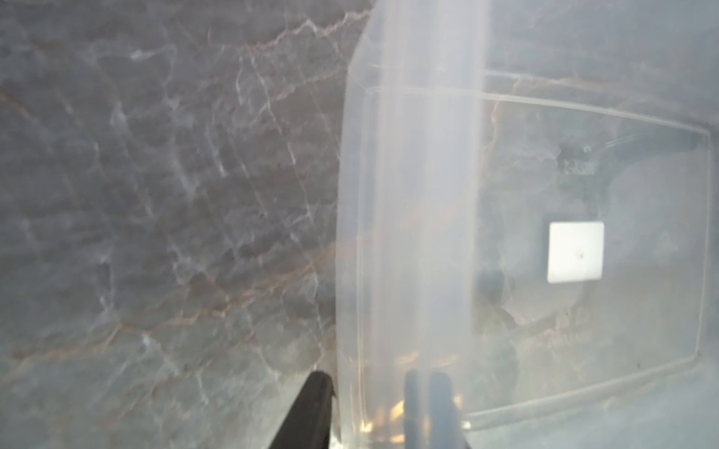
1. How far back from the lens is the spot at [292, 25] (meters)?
0.122
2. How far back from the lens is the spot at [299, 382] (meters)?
0.136
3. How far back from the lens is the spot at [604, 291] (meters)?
0.185
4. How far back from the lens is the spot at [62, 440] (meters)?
0.112
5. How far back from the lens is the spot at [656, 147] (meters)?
0.189
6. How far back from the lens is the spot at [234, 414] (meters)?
0.129
